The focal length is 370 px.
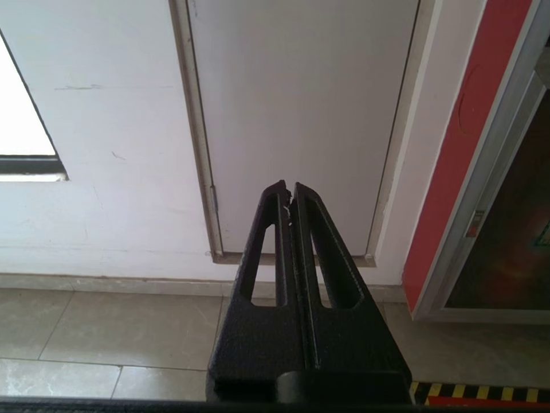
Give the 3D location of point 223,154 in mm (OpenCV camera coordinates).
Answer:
(-150, -154, 1070)

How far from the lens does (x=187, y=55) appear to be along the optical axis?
898 millimetres

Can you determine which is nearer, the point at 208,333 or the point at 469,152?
the point at 469,152

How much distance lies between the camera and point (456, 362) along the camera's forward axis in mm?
1200

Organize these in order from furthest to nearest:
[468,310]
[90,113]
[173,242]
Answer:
1. [173,242]
2. [468,310]
3. [90,113]

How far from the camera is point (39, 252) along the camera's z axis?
1.324 meters

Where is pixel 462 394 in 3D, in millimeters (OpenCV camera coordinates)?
(565, 568, 1124)

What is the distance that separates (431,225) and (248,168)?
0.540 metres

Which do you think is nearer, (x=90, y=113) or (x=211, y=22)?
(x=211, y=22)

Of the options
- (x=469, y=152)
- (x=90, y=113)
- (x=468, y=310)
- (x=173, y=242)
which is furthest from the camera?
(x=173, y=242)

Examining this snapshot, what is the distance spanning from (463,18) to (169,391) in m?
1.274

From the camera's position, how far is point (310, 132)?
1.018 meters

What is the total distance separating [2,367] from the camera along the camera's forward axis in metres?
1.193

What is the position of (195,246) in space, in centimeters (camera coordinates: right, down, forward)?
(-27.6, 13.9, 126.7)

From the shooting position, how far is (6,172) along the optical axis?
3.733 feet

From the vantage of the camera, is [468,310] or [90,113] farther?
[468,310]

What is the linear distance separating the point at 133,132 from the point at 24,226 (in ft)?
2.019

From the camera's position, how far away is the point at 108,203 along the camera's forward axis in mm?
1160

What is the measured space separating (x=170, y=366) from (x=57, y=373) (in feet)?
1.245

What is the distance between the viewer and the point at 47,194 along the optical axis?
3.764 ft

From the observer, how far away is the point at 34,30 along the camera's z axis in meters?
0.838

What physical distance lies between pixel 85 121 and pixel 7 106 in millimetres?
277

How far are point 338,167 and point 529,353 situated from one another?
0.881 m
